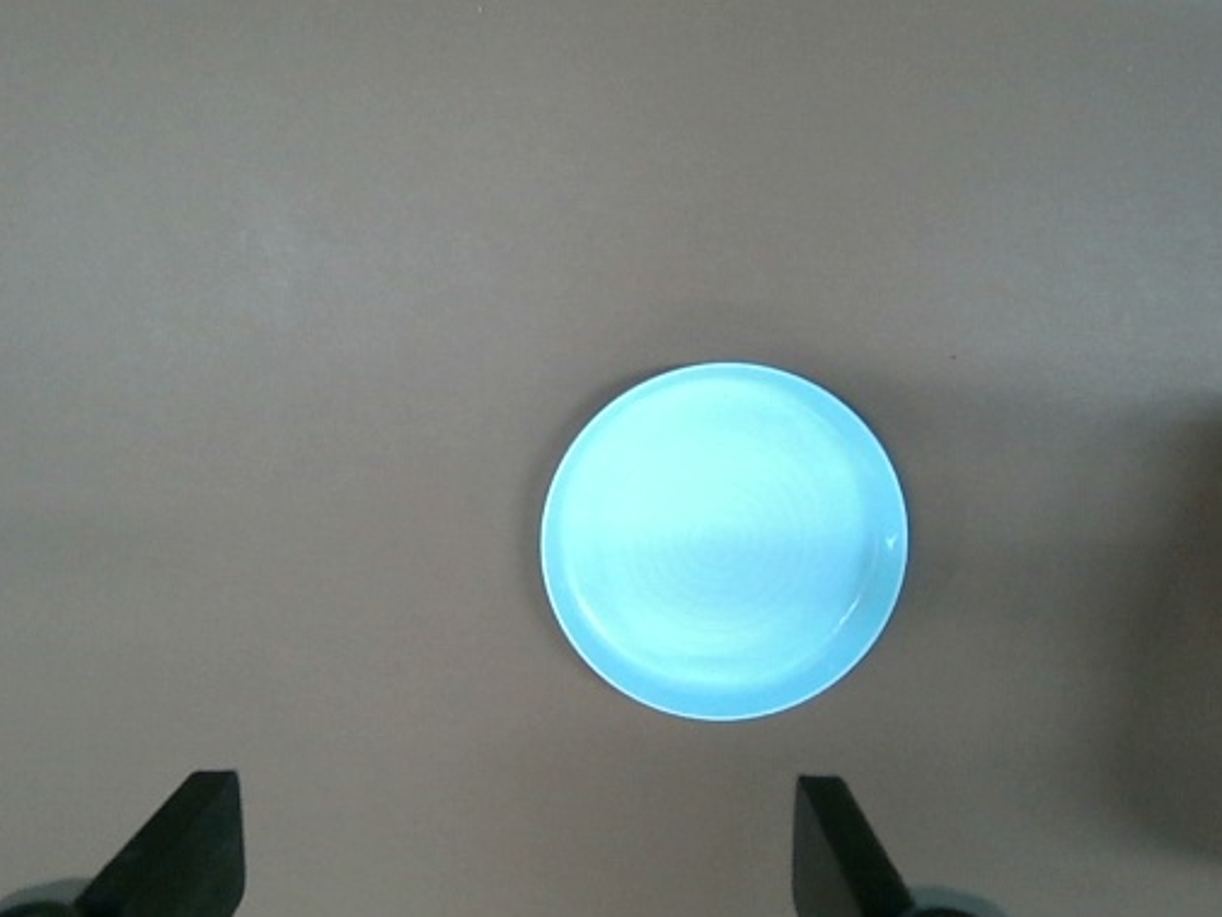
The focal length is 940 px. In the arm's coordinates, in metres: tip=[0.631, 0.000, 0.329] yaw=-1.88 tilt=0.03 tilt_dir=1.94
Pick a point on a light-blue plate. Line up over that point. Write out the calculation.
Light-blue plate: at (727, 538)
Going straight down, the gripper lands at: (571, 526)
Error right in the picture ≈ 0.081 m
Error up in the picture ≈ -0.009 m
Picture right, in the arm's axes = (cos(yaw), sin(yaw)) = (cos(-1.88), sin(-1.88)) = (-0.304, -0.953)
Picture up, in the arm's axes = (-sin(yaw), cos(yaw)) = (0.953, -0.304)
Move = error right × picture right + error up × picture up = 0.081 × (-0.304, -0.953) + (-0.009) × (0.953, -0.304) = (-0.033, -0.074) m
New position = tip + move = (0.631, 0.000) + (-0.033, -0.074) = (0.598, -0.074) m
Length of the move = √((-0.033)² + (-0.074)²) = 0.081 m
Lined up before the move (within 0.02 m)? 0.081 ≥ 0.02, so no
